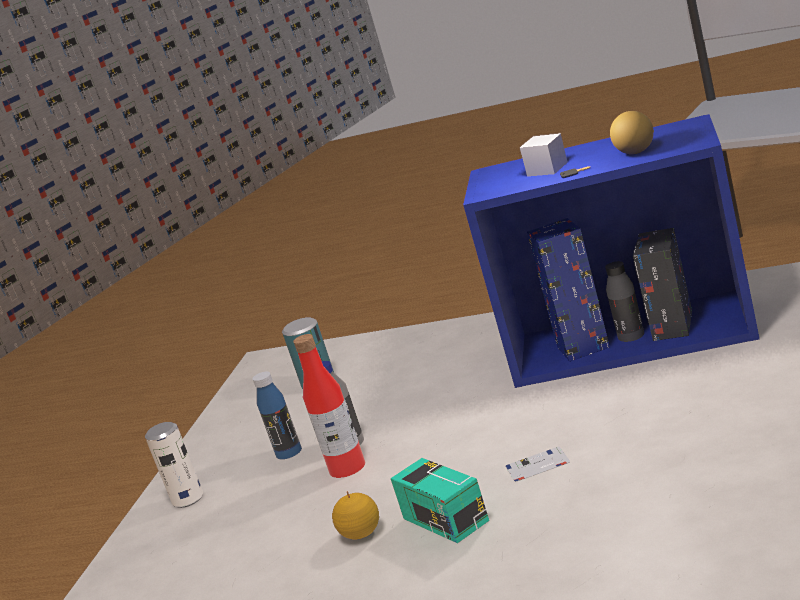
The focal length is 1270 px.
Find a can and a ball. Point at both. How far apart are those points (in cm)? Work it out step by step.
Can: pixel (174, 464), depth ≈ 201.2 cm
Ball: pixel (631, 132), depth ≈ 193.3 cm
Gap across the image ≈ 87.7 cm
Depth gap = 201.2 - 193.3 = 7.9 cm
Straight-line distance = √(gap across the image² + depth gap²) = √(87.7² + 7.9²) = 88.1 cm
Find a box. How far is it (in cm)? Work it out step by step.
Position in the image: (440, 499)
Edge pixels: (392, 478), (488, 520)
Size in pixels = √((488 - 392)² + (520 - 478)²) = 105 px
Physical size ≈ 14.7 cm
Distance from the camera = focal length · physical size / size in pixels = 1270 · 14.7 / 105 = 177.8 cm
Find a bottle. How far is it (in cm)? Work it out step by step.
Position in the image: (623, 303)
Edge pixels: (613, 262), (632, 340)
Size in pixels = √((632 - 613)² + (340 - 262)²) = 80 px
Physical size ≈ 13.7 cm
Distance from the camera = focal length · physical size / size in pixels = 1270 · 13.7 / 80 = 217.5 cm
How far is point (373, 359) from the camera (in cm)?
237.2
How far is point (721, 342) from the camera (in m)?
2.02
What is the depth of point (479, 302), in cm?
415.6
